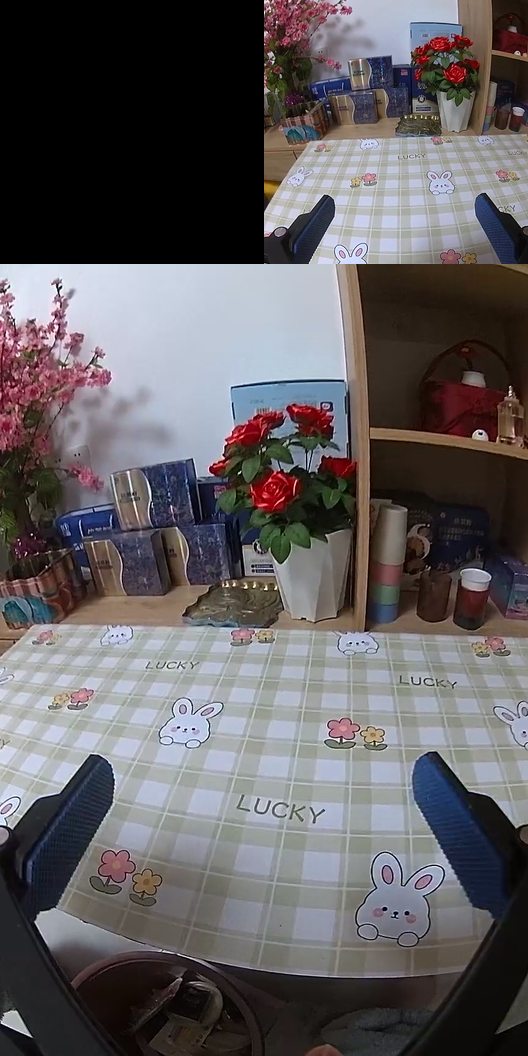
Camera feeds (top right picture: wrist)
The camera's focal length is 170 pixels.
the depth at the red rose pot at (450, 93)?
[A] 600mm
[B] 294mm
A
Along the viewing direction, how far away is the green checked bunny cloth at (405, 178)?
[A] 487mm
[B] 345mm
A
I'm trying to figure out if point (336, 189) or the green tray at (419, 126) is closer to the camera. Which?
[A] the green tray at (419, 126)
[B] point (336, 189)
B
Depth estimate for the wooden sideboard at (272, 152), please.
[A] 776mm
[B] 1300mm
A
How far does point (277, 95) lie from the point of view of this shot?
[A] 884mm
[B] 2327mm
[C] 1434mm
A
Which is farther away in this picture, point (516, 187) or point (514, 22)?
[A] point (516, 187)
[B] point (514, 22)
B
